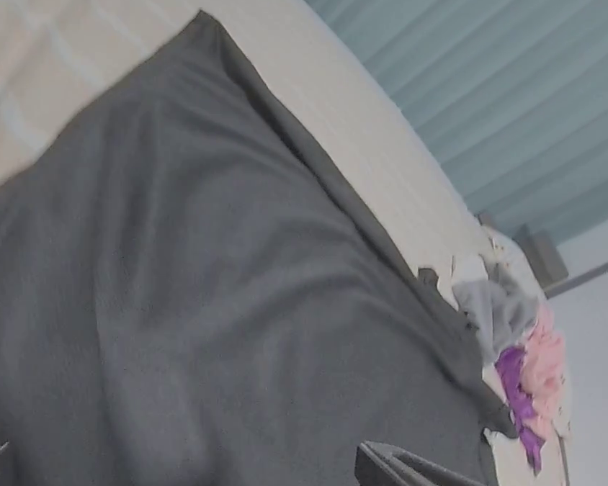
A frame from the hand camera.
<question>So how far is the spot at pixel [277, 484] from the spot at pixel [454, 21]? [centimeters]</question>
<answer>169.4</answer>
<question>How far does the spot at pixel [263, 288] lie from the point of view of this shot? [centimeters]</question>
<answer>22.6</answer>
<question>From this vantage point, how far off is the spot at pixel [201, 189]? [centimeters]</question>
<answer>22.6</answer>
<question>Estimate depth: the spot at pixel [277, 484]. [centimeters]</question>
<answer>15.8</answer>
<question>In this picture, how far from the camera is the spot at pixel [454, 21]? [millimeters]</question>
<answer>1389</answer>
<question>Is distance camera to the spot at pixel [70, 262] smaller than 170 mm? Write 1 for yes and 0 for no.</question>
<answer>1</answer>
